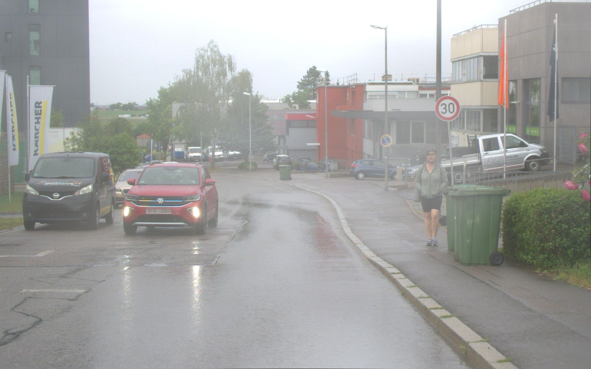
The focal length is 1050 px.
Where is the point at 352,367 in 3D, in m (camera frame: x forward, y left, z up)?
(7.99, -0.45, -1.40)

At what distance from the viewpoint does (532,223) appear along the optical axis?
14231 millimetres

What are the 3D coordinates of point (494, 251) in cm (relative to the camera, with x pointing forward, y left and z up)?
(1420, -270, -96)

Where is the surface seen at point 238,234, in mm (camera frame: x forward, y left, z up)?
(22796, 1184, -1146)

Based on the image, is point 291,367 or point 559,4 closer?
point 291,367

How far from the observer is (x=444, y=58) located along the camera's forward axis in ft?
80.9

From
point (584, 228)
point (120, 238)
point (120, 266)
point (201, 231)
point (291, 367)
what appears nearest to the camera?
point (291, 367)

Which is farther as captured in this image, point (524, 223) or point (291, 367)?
point (524, 223)

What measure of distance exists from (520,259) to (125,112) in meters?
43.9

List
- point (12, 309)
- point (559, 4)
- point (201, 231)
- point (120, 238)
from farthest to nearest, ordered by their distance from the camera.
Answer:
point (559, 4)
point (201, 231)
point (120, 238)
point (12, 309)

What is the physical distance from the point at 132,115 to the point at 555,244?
149ft

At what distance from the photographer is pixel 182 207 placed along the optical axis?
22641 mm

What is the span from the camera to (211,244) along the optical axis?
19.7 meters

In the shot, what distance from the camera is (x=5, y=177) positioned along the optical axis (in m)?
50.1

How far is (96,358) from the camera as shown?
322 inches

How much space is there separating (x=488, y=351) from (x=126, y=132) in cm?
4901

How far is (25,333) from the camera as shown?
372 inches

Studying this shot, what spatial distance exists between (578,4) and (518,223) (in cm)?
3691

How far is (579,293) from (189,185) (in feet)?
43.1

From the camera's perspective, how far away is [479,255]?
1424 cm

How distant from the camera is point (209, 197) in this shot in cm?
2305

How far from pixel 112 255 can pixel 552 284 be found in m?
7.95

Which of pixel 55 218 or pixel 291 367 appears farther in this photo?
pixel 55 218
